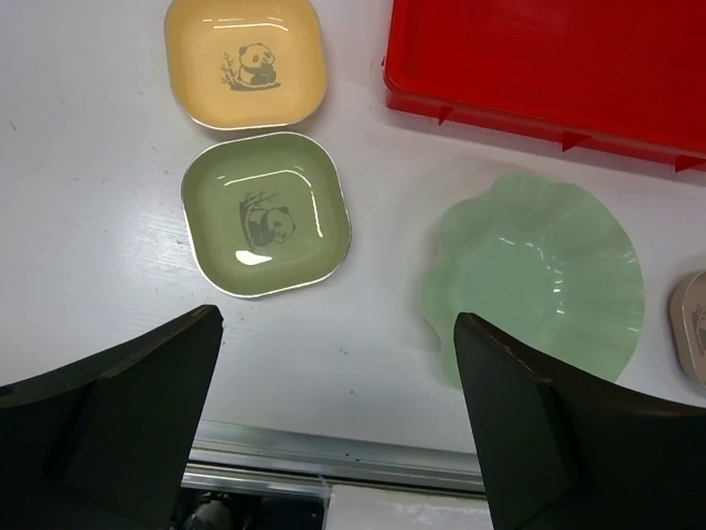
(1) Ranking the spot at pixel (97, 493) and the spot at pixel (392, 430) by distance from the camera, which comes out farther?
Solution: the spot at pixel (392, 430)
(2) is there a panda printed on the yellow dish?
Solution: yes, the yellow dish has a panda printed on it.
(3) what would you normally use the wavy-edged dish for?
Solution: holding or serving food
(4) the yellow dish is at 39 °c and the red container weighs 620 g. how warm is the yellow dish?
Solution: the yellow dish is at 39 °c.
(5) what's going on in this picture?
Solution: a dark two-fingered gripper is over a white table with several small dishes, a wavy-edged green one and a red plastic container.
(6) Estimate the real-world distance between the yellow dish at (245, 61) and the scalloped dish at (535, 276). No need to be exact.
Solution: approx. 373 mm
